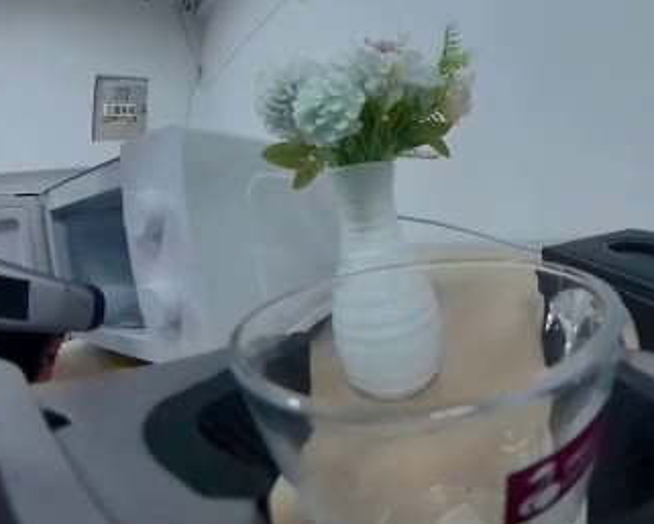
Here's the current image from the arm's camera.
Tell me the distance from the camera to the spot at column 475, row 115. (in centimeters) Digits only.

75.8

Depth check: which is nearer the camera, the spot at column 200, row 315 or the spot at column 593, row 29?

spot at column 200, row 315

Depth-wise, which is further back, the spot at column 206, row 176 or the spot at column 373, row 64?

spot at column 206, row 176

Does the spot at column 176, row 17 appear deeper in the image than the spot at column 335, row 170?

yep

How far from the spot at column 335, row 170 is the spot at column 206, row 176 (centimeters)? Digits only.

11.6

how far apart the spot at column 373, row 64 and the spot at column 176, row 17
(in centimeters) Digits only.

349.8

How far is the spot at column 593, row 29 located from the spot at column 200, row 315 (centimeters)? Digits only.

96.7

